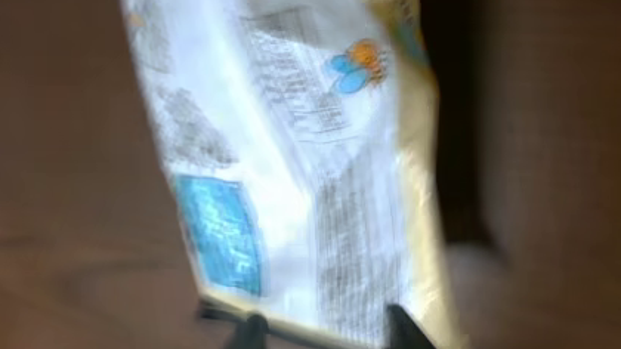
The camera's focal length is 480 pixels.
Can you estimate how far point (426, 48) is from point (590, 259)? (Unit: centimetres)
They're about 10.9 cm apart.
Can you estimate how far point (197, 318) is from point (90, 129)? (Unit: centimetres)
They're about 12.5 cm apart.
Can you estimate how far point (330, 243) is from point (22, 6)? (Unit: centimetres)
They're about 17.1 cm apart.
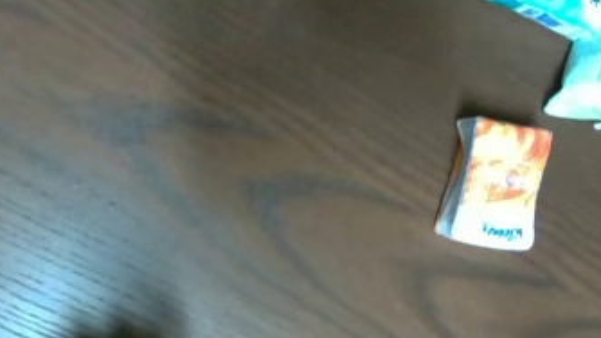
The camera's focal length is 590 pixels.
Can you estimate how far point (308, 231) is from point (553, 153)? (Unit: centimetres)
They're about 16.9 cm apart.
Can you estimate how far point (171, 106) is from point (63, 78)? (Unit: centimetres)
They're about 6.2 cm apart.
Can you estimate how far point (522, 67) is from point (207, 227)? (Unit: centimetres)
They're about 22.3 cm apart.
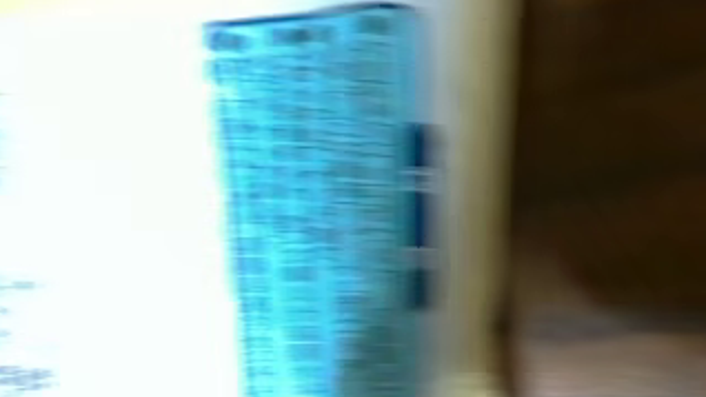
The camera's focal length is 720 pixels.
Can you estimate how far point (218, 74) is from point (480, 324)? (Unit: centimetres)
They're about 6.4 cm apart.
Can you estimate how far point (511, 149) is from point (545, 98)? (Unit: centimetres)
They're about 1.0 cm apart.
Can you estimate how far point (216, 1) is from point (489, 340)? (Unit: centimetres)
They're about 7.7 cm apart.
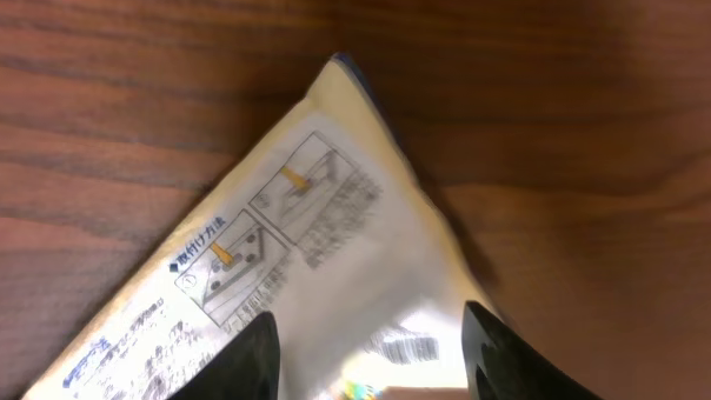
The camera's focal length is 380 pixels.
Can you estimate how far point (612, 351) is from point (371, 321)? (Unit: centimetres)
They're about 15.2 cm apart.
Can you estimate how far point (704, 364) is from point (486, 13)? (Unit: centimetres)
They're about 24.0 cm apart.
Can you estimate how far point (27, 53) is from point (451, 38)? (Unit: centimetres)
They're about 15.3 cm apart.
